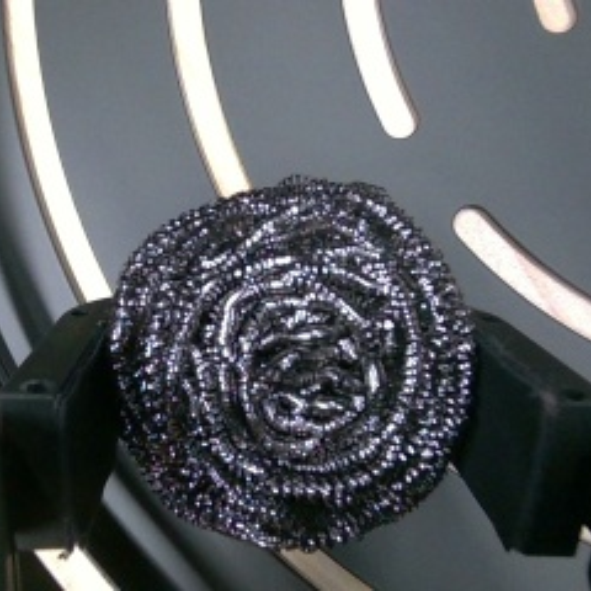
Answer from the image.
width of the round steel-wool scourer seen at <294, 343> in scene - 5 centimeters.
